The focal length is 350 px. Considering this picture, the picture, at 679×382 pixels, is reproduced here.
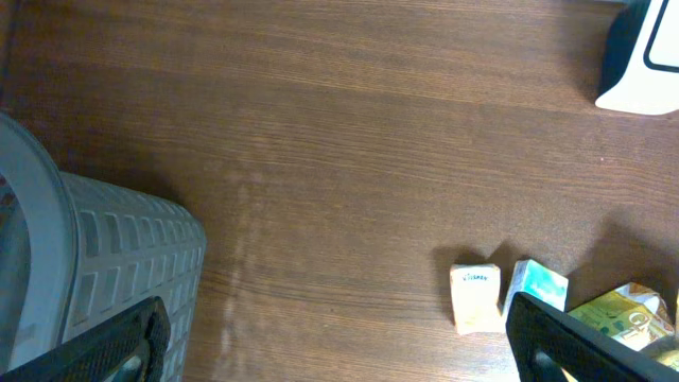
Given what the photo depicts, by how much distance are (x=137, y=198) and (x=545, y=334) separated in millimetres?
312

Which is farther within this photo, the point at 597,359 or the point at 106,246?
the point at 106,246

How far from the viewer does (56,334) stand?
0.16m

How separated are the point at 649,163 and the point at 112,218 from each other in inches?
22.55

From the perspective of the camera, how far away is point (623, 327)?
1.187ft

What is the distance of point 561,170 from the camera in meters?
0.42

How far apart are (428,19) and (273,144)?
0.848 feet

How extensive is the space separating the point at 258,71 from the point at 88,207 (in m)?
0.29

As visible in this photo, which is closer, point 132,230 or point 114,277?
point 114,277

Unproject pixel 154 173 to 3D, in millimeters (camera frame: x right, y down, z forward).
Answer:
(-240, -23, 440)

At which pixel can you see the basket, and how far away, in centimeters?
[128,255], 24.3 centimeters

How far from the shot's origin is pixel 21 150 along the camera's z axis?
0.17 m

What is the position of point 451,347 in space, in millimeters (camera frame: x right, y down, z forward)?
(133, 188, 412)

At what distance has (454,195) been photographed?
427mm

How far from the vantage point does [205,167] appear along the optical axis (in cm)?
43.9

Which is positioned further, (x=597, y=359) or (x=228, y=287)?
(x=228, y=287)

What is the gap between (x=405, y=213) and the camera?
0.43 m

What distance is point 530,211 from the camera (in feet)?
1.39
